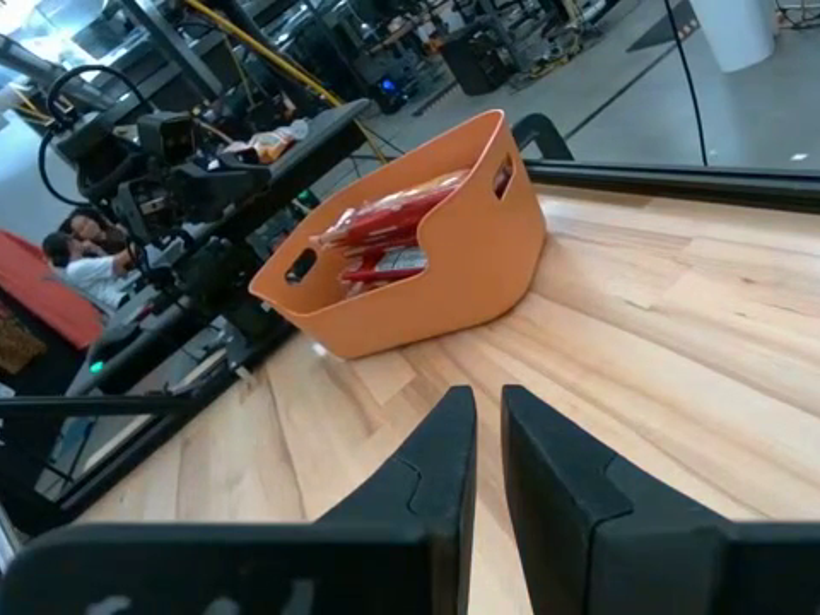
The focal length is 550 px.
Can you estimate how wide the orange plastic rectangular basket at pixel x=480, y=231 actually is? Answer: Looks like 25.2cm.
